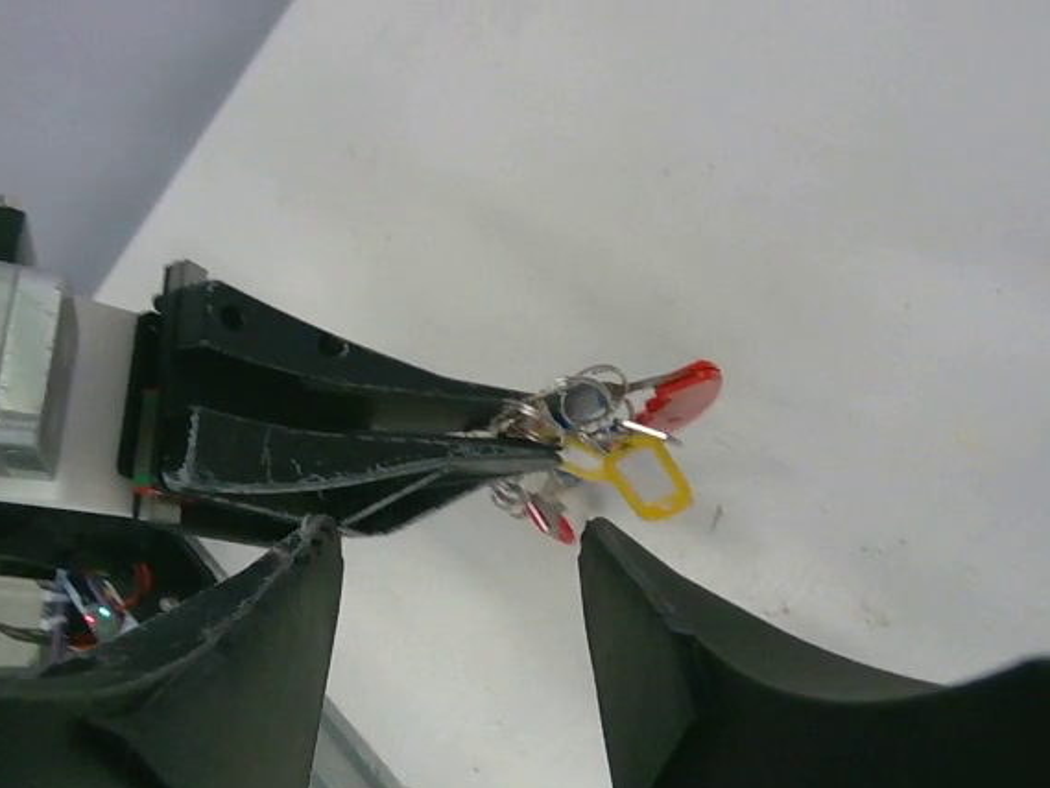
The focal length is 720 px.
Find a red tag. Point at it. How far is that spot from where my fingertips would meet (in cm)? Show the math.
Where the fingertips would meet: pixel (460, 533), depth ~ 14.9 cm
Red tag: pixel (689, 392), depth ~ 24.2 cm
Forward = object depth - fingertip depth = 24.2 - 14.9 = 9.3 cm
Right of the fingertips ~ 7.6 cm
Down from the fingertips ~ -3.6 cm
Straight-line distance = sqrt(forward**2 + right**2 + down**2) = sqrt(9.3**2 + 7.6**2 + (-3.6)**2) = 12.5 cm
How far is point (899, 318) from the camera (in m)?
0.365
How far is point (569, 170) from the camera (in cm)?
48.6
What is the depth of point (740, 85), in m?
0.443
